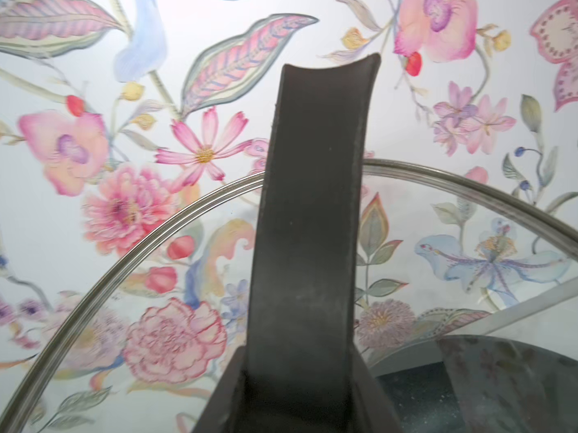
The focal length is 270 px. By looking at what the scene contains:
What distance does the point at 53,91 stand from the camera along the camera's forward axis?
265mm

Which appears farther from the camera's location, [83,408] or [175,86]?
[83,408]

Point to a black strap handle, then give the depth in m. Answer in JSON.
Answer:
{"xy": [313, 223], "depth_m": 0.083}

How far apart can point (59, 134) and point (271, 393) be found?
1.084 feet

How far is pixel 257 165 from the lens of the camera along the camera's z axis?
1.026 ft

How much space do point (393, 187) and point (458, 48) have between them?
6.02 inches

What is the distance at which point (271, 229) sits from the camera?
0.084m

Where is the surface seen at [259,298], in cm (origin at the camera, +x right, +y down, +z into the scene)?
(-0.8, 2.2, 8.2)

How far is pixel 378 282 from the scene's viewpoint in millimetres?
393

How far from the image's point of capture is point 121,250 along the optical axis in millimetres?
338

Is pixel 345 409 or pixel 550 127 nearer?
pixel 345 409

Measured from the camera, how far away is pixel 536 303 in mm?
390

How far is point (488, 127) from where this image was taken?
317mm

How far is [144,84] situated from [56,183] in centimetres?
14.3

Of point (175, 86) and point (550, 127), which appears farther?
point (550, 127)

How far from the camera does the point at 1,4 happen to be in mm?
236

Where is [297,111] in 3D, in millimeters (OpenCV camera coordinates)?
(3, -34, 94)

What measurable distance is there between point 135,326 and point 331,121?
40.3cm
